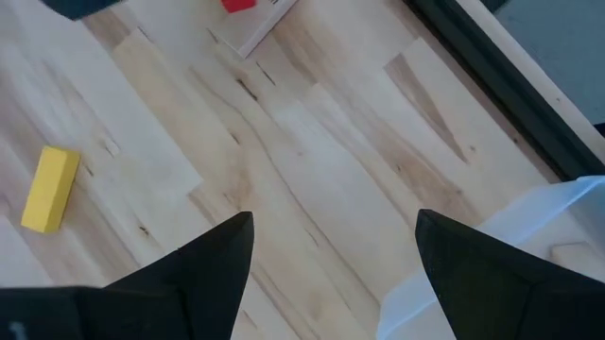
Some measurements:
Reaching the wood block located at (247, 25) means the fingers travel 0.062 m to the left, 0.082 m up and 0.195 m forward.
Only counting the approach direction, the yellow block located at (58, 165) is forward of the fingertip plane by 0.158 m.
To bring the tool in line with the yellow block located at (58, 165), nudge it left.
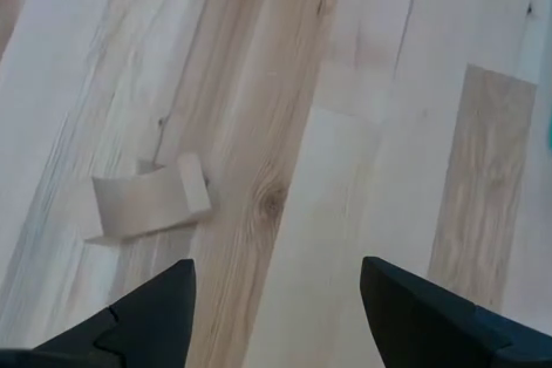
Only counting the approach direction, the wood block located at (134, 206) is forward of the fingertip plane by 0.091 m.
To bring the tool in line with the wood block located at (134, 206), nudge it left.
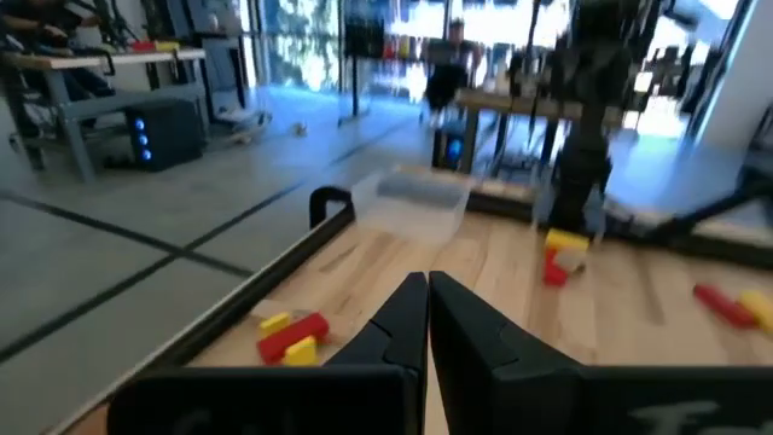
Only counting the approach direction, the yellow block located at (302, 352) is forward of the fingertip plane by 0.236 m.
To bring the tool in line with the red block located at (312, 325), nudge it left.
